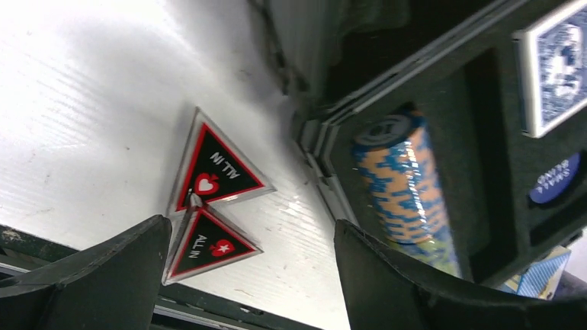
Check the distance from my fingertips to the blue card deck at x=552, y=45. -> 7.1 inches.
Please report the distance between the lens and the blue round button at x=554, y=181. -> 10.1 inches.
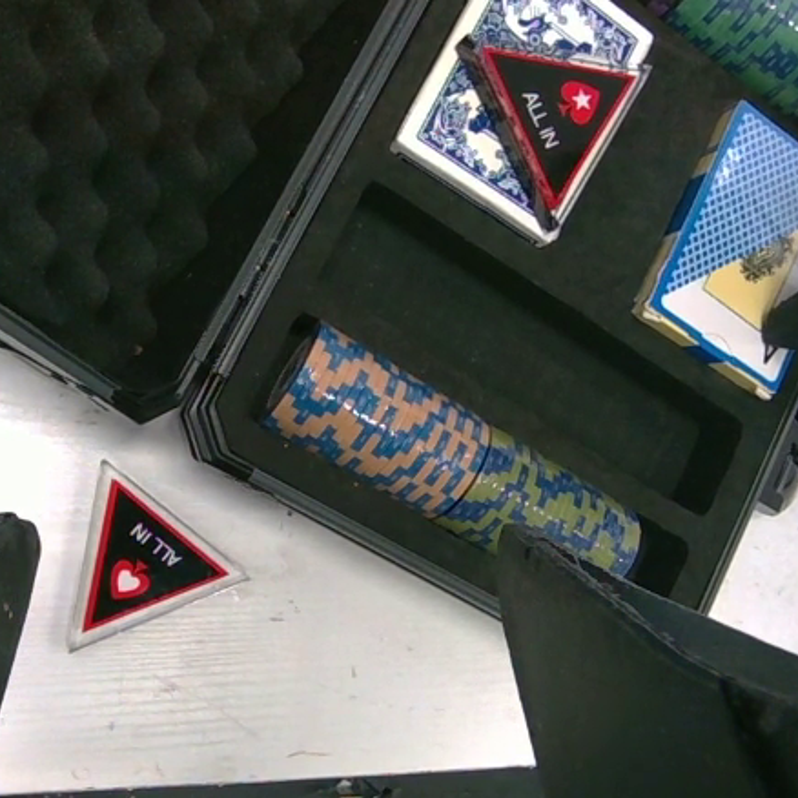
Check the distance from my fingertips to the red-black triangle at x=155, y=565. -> 6.2 inches.
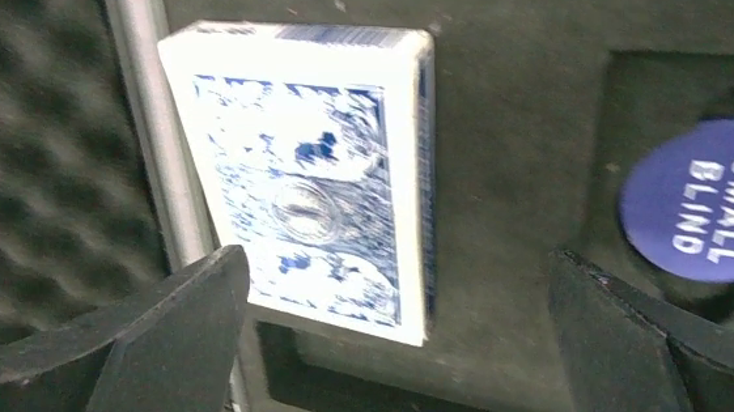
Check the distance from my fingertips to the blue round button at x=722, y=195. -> 3.4 inches.
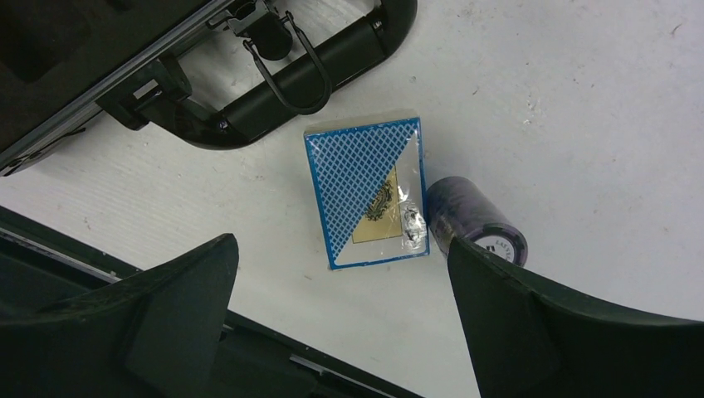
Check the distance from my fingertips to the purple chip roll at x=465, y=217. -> 2.9 inches.
